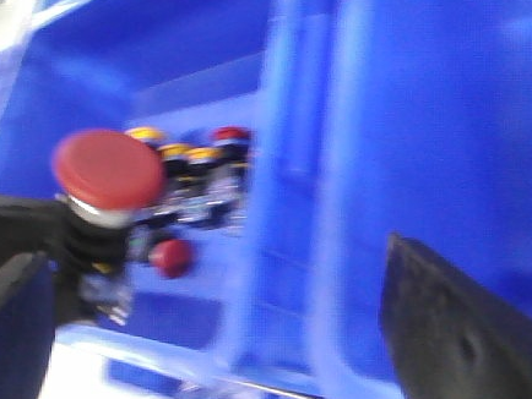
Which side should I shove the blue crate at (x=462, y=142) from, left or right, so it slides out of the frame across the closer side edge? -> Left.
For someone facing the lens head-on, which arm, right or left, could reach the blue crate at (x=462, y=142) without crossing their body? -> Left.
